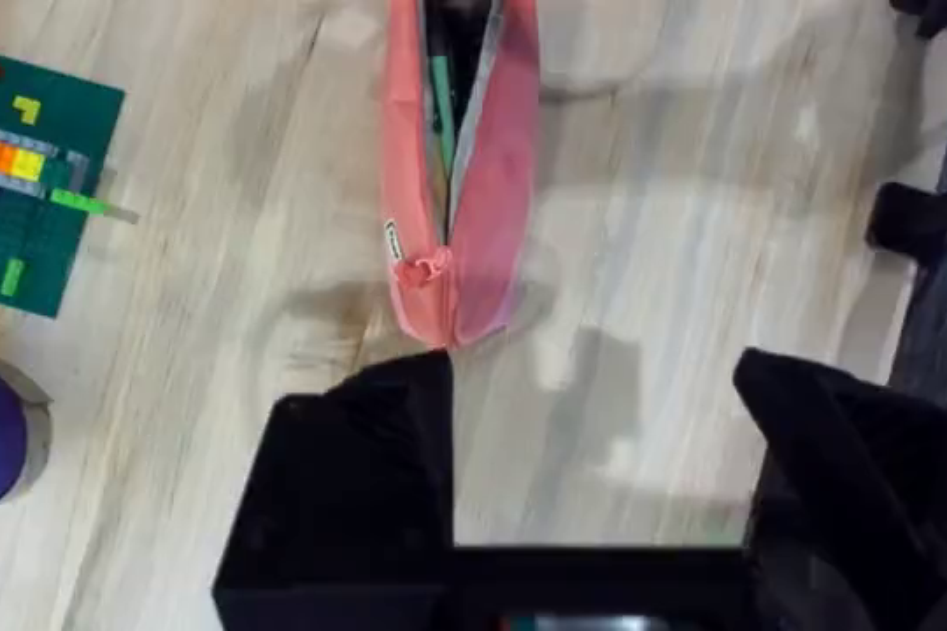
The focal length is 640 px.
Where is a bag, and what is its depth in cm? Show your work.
Location: (463, 51)
Edges: (383, 173), (534, 173)
Size in the image = 534 - 383 = 151 px
Real size ~ 9.2 cm
Depth = focal length * real size / size in the image = 640 * 9.2 / 151 = 39.0 cm
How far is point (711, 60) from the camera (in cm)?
44.8
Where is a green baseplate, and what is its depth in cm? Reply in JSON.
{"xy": [11, 226], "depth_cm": 42.4}
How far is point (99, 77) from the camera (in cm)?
43.4
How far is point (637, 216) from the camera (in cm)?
44.3
